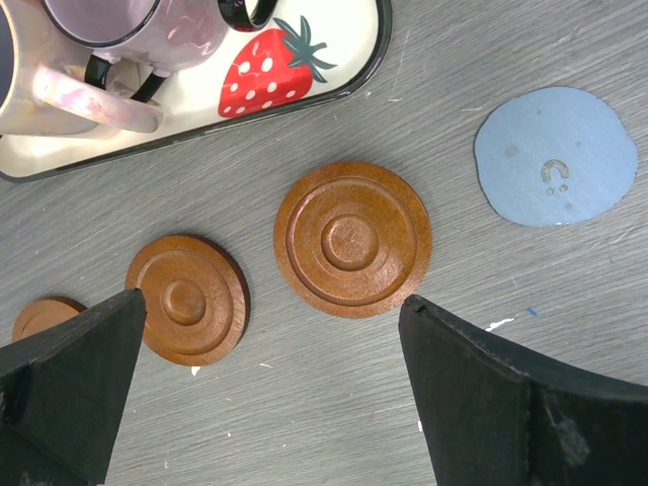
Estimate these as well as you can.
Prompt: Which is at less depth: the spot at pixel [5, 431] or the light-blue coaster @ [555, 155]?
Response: The spot at pixel [5, 431]

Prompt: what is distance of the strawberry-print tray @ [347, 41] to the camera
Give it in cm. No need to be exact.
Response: 29 cm

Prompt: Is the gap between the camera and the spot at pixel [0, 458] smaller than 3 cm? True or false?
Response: False

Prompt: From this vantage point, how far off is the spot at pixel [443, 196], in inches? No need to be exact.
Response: 12 in

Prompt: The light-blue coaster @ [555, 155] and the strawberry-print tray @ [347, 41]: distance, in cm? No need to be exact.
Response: 15 cm

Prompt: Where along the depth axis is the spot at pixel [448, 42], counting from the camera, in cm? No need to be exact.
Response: 28 cm

